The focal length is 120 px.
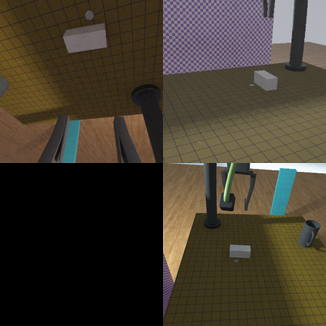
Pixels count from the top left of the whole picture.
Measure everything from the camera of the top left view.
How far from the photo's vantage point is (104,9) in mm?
250

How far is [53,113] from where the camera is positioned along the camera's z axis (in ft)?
1.76

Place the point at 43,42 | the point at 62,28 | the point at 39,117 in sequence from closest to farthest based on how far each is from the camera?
the point at 62,28 < the point at 43,42 < the point at 39,117

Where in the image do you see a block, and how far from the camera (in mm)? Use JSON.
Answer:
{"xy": [85, 38], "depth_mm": 255}

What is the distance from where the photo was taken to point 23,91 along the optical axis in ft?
1.50

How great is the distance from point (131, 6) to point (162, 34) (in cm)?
9.9

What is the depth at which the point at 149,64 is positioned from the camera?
323 millimetres

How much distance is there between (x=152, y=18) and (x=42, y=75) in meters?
0.32

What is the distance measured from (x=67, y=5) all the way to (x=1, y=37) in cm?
18.7

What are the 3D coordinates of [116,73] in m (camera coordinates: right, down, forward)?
(0.102, -0.023, 0.357)

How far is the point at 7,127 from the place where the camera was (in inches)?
94.51

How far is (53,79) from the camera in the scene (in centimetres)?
40.0

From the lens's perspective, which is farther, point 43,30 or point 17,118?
point 17,118

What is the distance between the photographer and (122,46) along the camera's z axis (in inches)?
11.77

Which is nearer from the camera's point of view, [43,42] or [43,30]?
[43,30]

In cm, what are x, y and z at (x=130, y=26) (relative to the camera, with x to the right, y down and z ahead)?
(10.7, -11.9, 26.6)

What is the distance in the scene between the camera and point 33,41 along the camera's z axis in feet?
1.04

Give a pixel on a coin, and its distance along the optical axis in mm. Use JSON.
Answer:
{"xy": [89, 15], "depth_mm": 259}

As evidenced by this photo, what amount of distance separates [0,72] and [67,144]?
143.9cm
